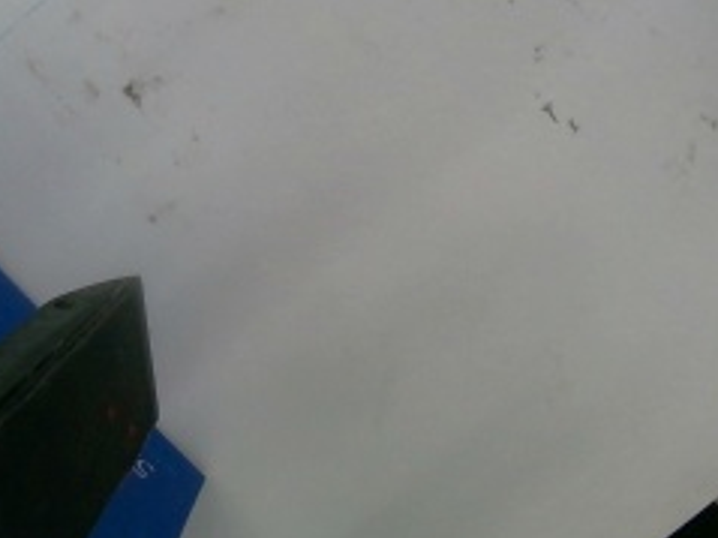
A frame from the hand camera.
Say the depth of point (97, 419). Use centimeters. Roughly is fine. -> Roughly 8 cm.
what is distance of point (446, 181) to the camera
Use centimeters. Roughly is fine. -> Roughly 26 cm.
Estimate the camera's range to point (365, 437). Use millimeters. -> Roughly 275 mm.
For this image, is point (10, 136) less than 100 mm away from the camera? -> No.
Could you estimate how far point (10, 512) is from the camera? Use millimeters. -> Roughly 63 mm.
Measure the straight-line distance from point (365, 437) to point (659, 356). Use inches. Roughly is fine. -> Roughly 5 in.
